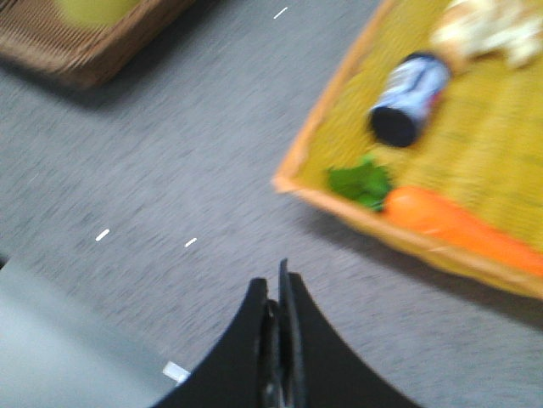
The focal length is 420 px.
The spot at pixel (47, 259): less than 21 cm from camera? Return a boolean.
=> false
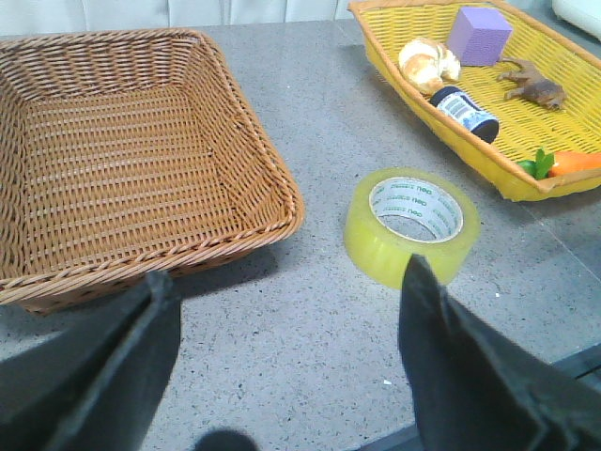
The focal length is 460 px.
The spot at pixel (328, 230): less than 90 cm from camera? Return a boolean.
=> true
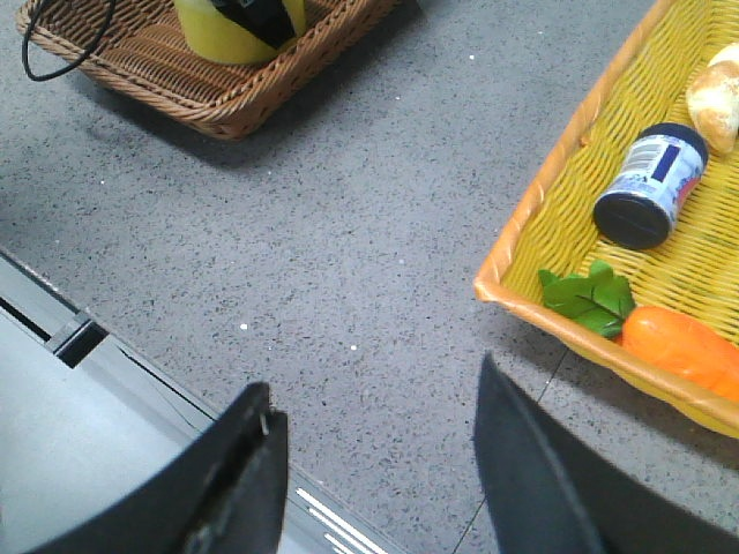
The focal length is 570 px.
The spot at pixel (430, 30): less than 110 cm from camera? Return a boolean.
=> true
